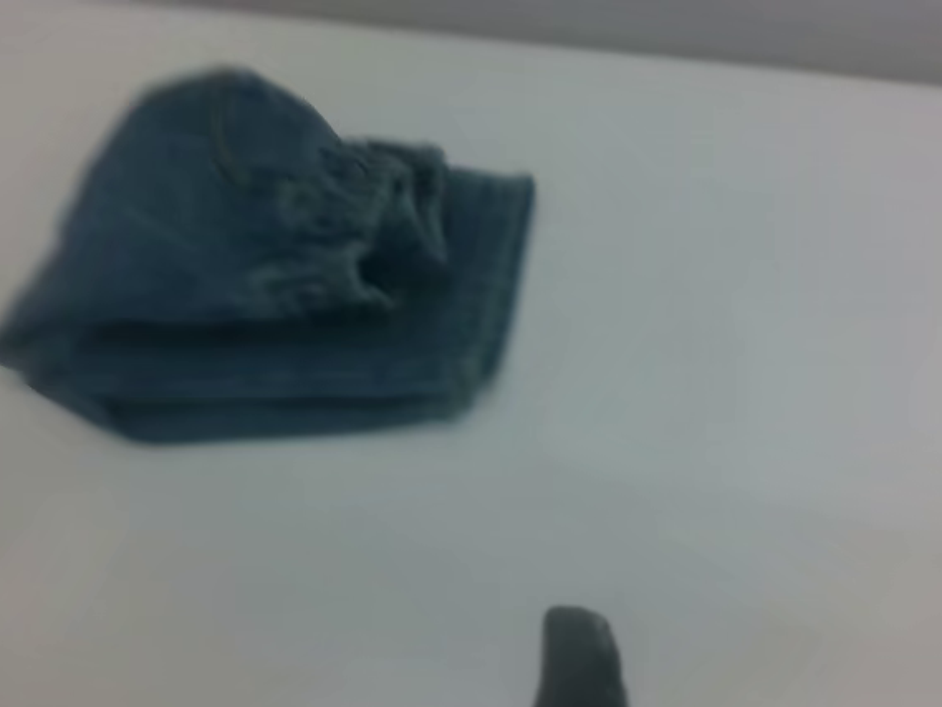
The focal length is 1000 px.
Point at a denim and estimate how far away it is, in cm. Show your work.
Position in the image: (257, 274)
Endpoints: (69, 209), (495, 370)
Apparent size = √((495 - 69)² + (370 - 209)²) = 455 px
Actual size ≈ 27.4 cm
Distance = focal length × actual size / apparent size = 1000 × 27.4 / 455 = 60.2 cm
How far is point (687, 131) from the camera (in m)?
0.71
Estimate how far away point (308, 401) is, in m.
0.57
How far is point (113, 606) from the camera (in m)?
0.52
